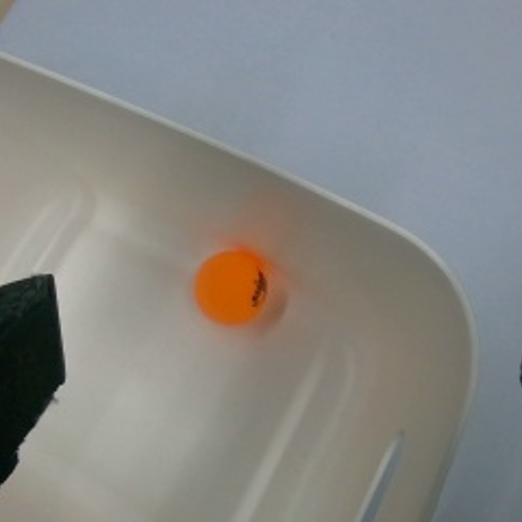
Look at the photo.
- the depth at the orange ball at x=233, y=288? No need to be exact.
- Around 25cm.
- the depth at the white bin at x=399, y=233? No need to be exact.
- Around 13cm.
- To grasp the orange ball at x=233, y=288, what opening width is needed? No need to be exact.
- Maybe 4cm.
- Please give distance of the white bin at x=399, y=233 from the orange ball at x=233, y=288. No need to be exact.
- Looks like 14cm.
